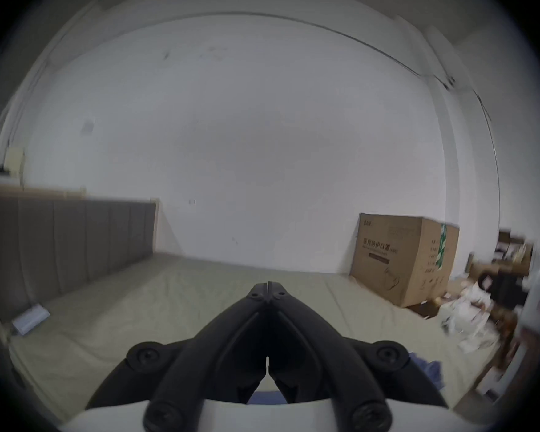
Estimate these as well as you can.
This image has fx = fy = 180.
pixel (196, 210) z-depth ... 112.4 centimetres
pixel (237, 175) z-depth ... 114.7 centimetres
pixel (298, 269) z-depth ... 122.7 centimetres
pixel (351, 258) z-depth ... 128.2 centimetres
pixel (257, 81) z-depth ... 113.4 centimetres
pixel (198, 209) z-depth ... 112.5 centimetres
